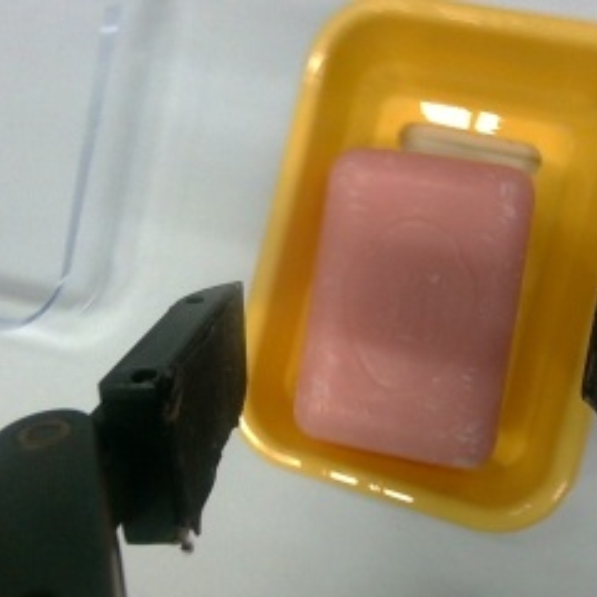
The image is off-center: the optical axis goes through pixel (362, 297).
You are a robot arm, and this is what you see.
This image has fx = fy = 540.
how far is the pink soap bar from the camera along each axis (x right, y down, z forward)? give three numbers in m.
0.016, -0.020, 0.132
